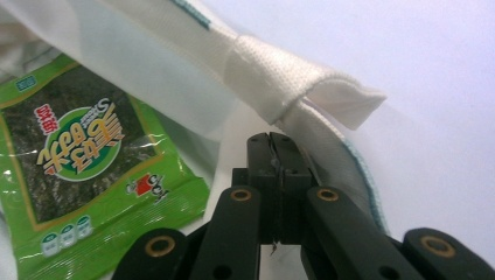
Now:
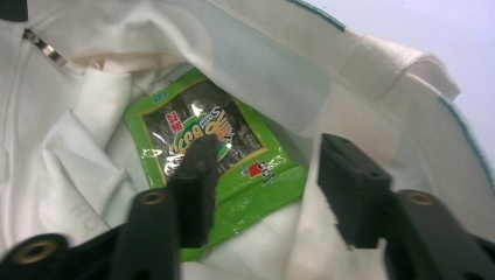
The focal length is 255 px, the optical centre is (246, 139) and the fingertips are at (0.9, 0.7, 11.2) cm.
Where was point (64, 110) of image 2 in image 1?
out of view
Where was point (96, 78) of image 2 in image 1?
out of view
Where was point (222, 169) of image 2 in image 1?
[104, 185]
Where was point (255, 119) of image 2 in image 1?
[149, 117]
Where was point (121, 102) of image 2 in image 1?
out of view
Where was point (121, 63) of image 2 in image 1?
out of view
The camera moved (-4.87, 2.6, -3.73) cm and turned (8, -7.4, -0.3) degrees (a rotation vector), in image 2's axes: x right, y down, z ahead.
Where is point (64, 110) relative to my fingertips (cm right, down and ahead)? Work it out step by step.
Same point in image 1: out of view, so can't triangulate
Depth by eye: about 22.2 cm
Right of the camera: about -16.1 cm
Down from the camera: about -2.6 cm
From the fingertips = (right, down, depth) - fingertips = (-16.1, -2.6, 22.2) - (0.9, 0.7, 11.2) = (-17.0, -3.3, 11.0) cm
Would the fingertips close on that exact spot? no
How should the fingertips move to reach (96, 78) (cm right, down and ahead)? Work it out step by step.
Same point in image 1: out of view, so can't triangulate
Depth by eye: about 21.9 cm
Right of the camera: about -13.1 cm
Down from the camera: about -5.3 cm
From the fingertips = (right, down, depth) - fingertips = (-13.1, -5.3, 21.9) - (0.9, 0.7, 11.2) = (-14.0, -6.0, 10.7) cm
Would the fingertips close on that exact spot? no
